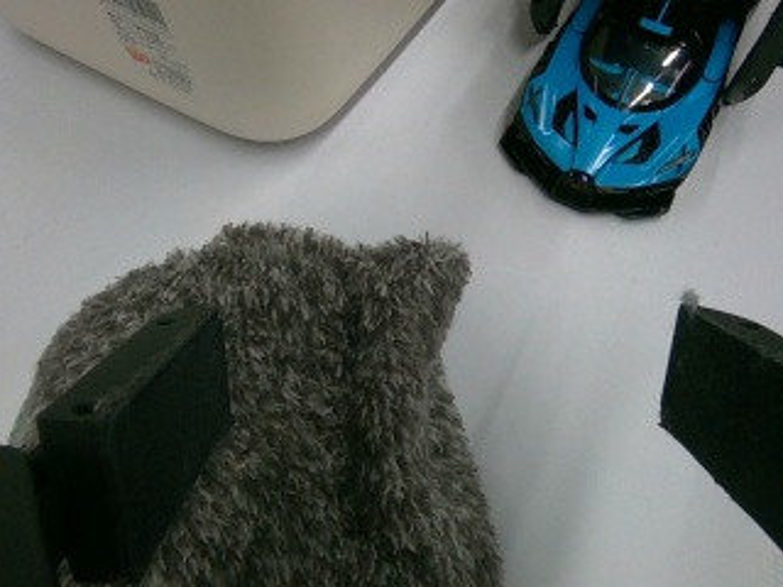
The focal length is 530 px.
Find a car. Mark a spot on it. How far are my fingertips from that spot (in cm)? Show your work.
Where the fingertips would meet: pixel (444, 329), depth ≈ 11.4 cm
Car: pixel (617, 108), depth ≈ 19.1 cm
Ahead = object depth − fingertip depth = 19.1 − 11.4 = 7.7 cm
Right of the fingertips ≈ 6.9 cm
Down from the fingertips ≈ -7.4 cm
Total distance = √(ahead² + right² + down²) = √(7.7² + 6.9² + (-7.4)²) = 12.7 cm
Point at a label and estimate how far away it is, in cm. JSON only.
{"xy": [148, 33], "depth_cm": 16.6}
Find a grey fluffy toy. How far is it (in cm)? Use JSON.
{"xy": [336, 500], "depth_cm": 13.1}
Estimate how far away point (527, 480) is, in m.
0.159
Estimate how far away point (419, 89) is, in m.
0.224
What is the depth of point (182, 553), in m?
0.107
